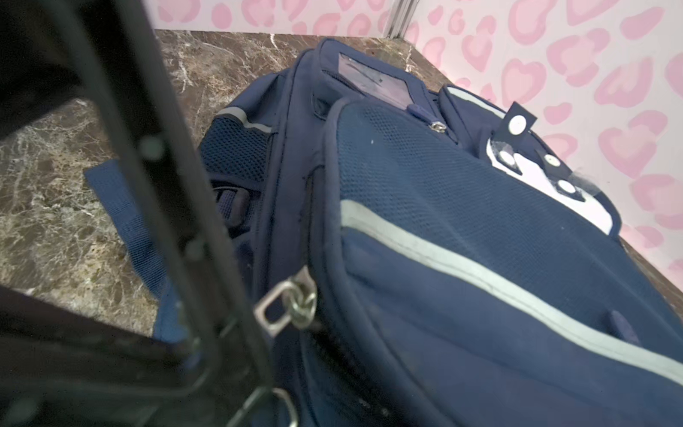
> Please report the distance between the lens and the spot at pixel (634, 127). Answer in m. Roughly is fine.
0.40 m
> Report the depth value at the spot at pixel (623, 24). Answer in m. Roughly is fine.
0.38 m
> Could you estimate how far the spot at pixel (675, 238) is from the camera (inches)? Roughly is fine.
15 in
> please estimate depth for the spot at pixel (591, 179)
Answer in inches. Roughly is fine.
17 in
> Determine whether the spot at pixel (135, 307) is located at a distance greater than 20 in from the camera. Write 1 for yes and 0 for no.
0
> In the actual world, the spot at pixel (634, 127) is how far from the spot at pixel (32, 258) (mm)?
648 mm
